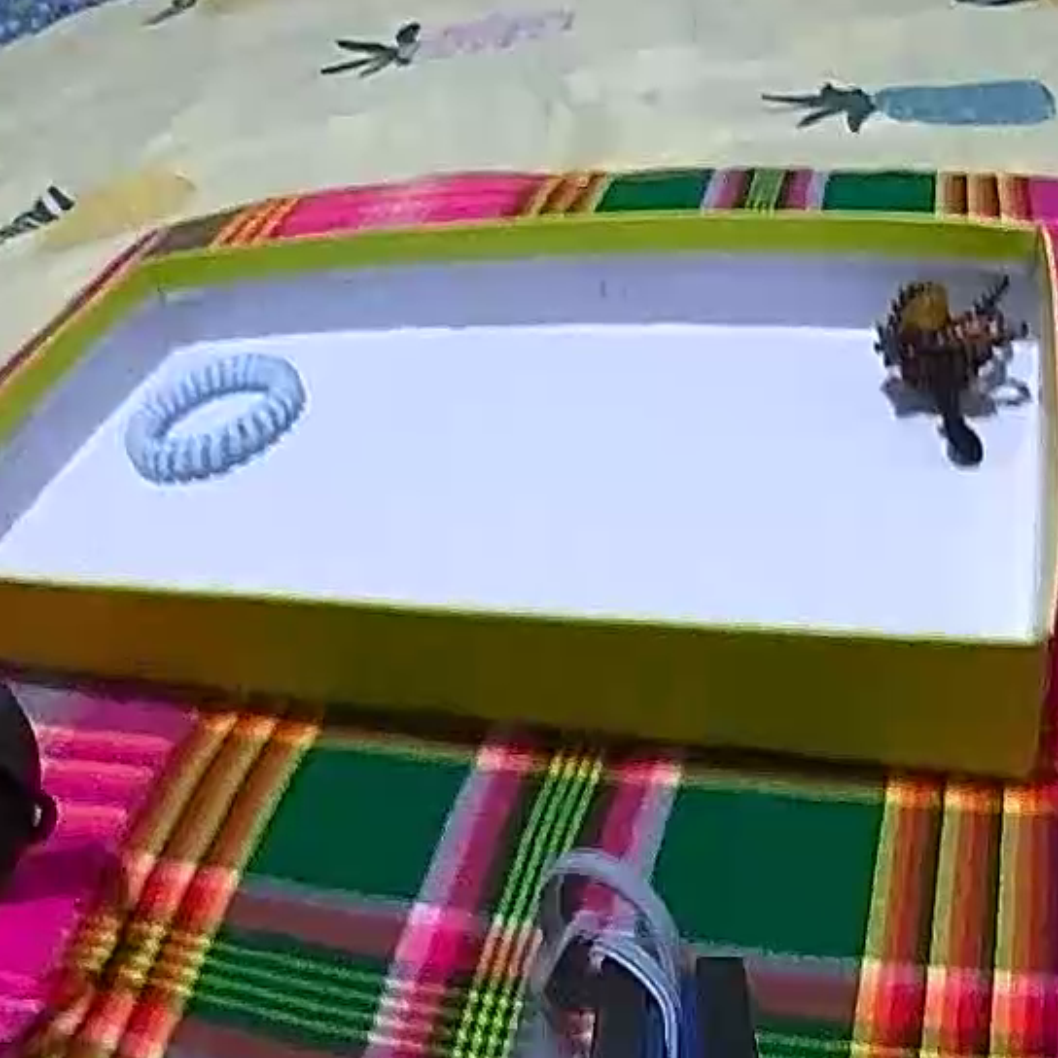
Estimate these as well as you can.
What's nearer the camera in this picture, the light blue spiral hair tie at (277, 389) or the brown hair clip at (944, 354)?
the brown hair clip
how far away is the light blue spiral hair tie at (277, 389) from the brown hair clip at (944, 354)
around 0.181 meters
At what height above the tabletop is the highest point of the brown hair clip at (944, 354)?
around 0.026 meters
